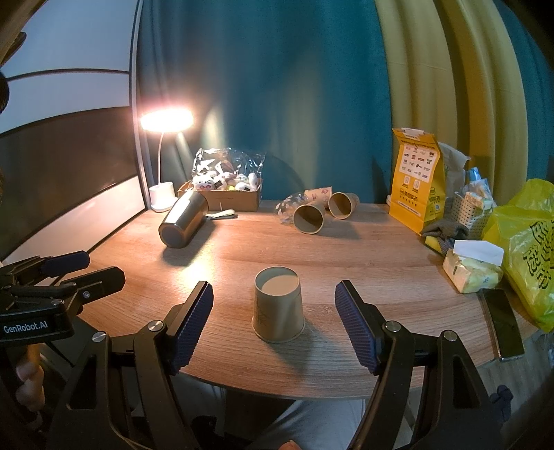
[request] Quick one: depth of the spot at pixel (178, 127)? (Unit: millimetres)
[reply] 577 mm
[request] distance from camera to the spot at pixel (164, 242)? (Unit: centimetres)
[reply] 43.6 cm
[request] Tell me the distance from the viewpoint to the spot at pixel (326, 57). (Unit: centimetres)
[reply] 47.2 cm
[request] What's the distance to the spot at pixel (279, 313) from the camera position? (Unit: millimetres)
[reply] 226 mm
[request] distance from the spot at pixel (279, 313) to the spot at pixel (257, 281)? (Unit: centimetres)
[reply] 4.5 cm
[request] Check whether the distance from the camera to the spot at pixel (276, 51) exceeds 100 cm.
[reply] No
